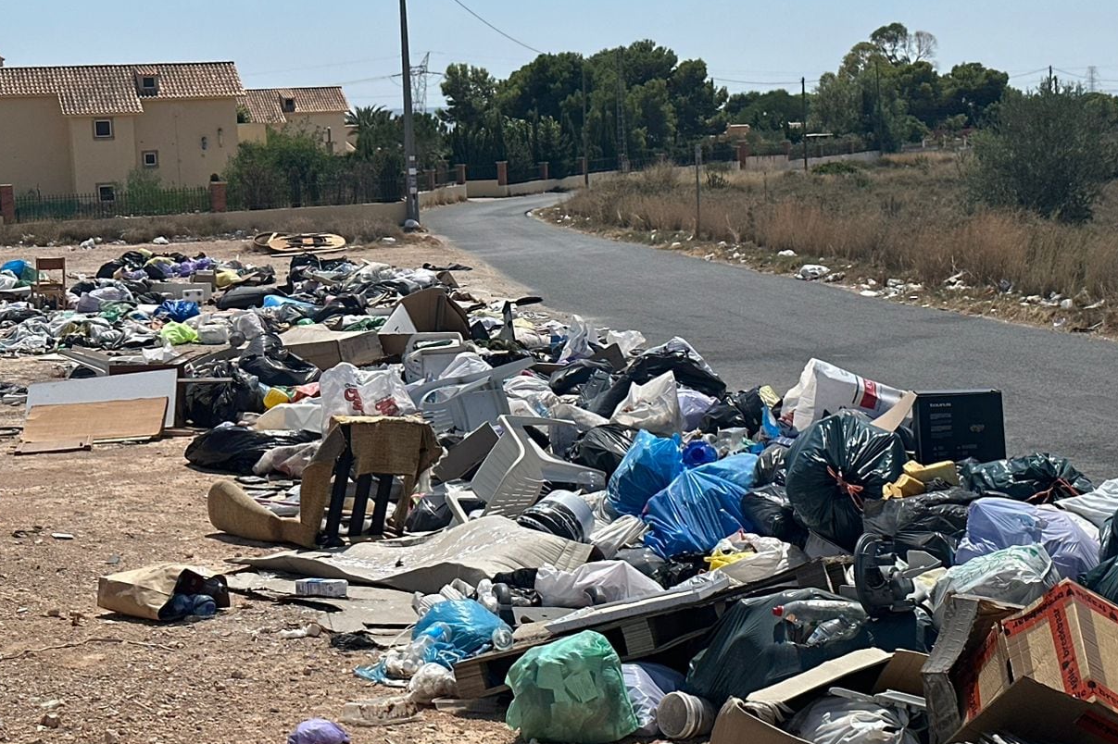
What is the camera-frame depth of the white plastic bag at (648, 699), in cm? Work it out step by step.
Opposite edges: (648, 663), (648, 736)
Actual span parallel to the image plane ≈ 25.4 cm
Span in the image = 736 - 663 = 73 px
Focal length ≈ 1500 px
Distance from the camera = focal length × actual span / span in the image = 1500 × 25.4 / 73 = 521.9 cm
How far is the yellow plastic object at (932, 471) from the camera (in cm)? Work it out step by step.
Opposite edges: (904, 472), (959, 473)
Actual span parallel to the image plane ≈ 25.0 cm
Span in the image = √((959 - 904)² + (473 - 472)²) = 55 px
Distance from the camera = focal length × actual span / span in the image = 1500 × 25.0 / 55 = 681.8 cm
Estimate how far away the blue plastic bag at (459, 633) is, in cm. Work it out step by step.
Opposite edges: (424, 658), (498, 616)
Actual span parallel to the image plane ≈ 34.1 cm
Span in the image = √((498 - 424)² + (658 - 616)²) = 85 px
Distance from the camera = focal length × actual span / span in the image = 1500 × 34.1 / 85 = 601.8 cm
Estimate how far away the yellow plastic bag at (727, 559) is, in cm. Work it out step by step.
Opposite edges: (707, 561), (756, 551)
Actual span parallel to the image plane ≈ 22.0 cm
Span in the image = √((756 - 707)² + (561 - 551)²) = 50 px
Distance from the camera = focal length × actual span / span in the image = 1500 × 22.0 / 50 = 660.0 cm
